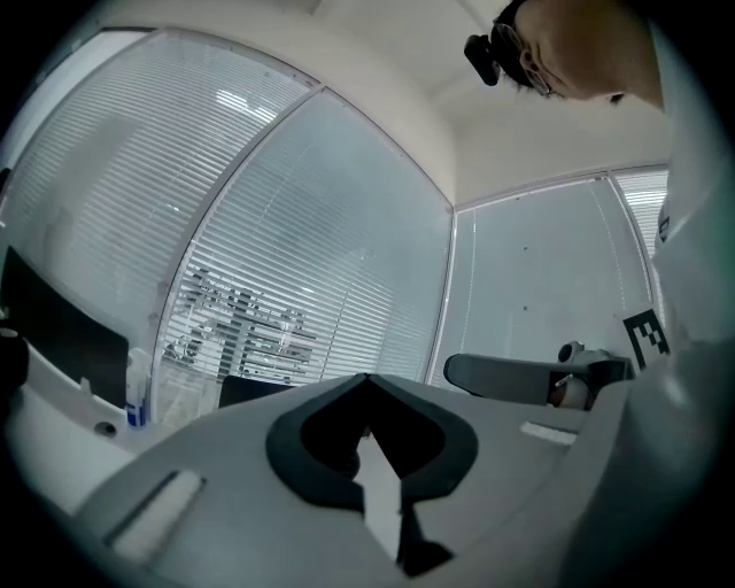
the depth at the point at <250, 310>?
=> Around 451 millimetres.
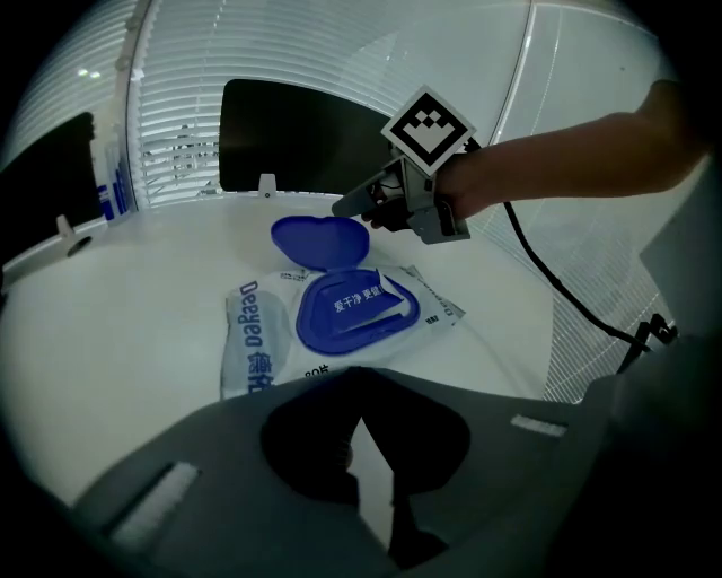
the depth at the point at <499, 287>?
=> Around 352 millimetres.
